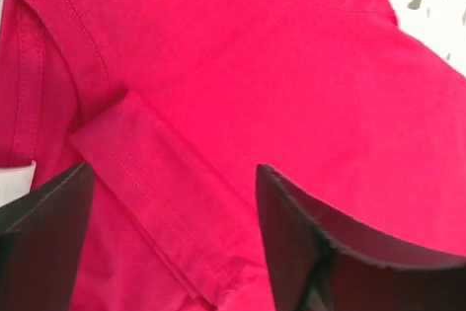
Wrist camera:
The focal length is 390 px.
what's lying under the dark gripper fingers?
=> a piece of red fabric is under the gripper fingers.
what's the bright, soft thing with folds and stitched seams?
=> it's a piece of cloth that looks like a garment.
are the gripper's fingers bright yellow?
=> no, the gripper's fingers are dark, close to black.
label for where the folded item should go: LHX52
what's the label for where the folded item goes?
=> LHX52
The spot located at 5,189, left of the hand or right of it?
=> That's left.
